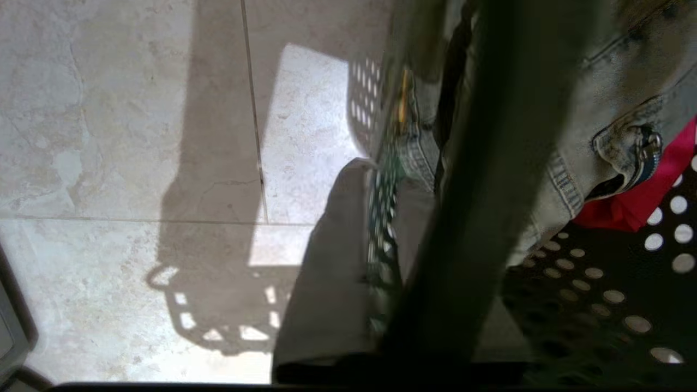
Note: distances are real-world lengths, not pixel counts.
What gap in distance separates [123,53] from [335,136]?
0.27 m

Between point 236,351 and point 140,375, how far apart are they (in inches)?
7.60

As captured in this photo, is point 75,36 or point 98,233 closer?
point 75,36

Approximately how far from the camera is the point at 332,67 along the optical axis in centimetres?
41.3

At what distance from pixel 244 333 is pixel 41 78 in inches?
17.72

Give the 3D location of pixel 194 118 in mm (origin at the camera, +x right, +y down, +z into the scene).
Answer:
(-195, -97, 444)

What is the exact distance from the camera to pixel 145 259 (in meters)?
0.53

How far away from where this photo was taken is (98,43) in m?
0.42

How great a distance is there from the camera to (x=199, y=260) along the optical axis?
52.7 centimetres

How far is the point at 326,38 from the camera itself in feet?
1.32

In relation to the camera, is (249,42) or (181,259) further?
(181,259)

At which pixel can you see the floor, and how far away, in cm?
(124,136), 45.9 cm

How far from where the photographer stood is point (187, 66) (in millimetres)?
421

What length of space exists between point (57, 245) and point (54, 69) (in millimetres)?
267

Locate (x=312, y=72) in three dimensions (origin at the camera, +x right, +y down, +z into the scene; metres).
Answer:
(-0.043, -0.145, 0.416)

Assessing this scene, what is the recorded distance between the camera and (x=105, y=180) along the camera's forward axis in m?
0.48

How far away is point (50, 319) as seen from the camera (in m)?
0.60

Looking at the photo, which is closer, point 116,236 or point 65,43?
point 65,43
